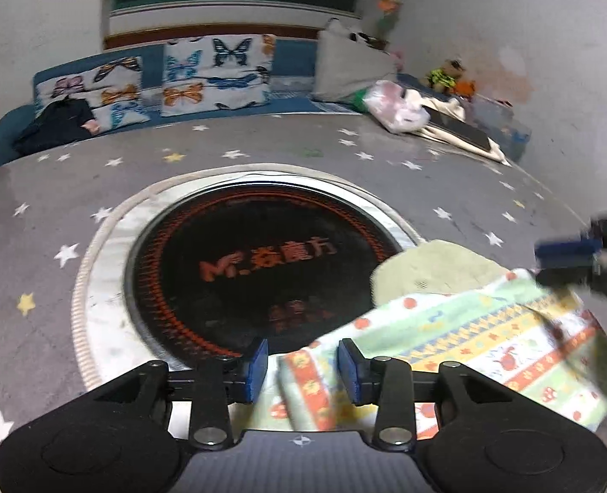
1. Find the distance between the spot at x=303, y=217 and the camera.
Looks like 30.4 cm.
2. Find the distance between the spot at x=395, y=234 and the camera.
Looks like 30.4 cm.
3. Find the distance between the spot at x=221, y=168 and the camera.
Looks like 35.2 cm.
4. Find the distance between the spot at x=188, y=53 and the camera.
Looks like 136.0 cm.
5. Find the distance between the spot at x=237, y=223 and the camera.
Looks like 28.4 cm.
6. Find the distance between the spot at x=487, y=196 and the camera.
Looks like 40.4 cm.
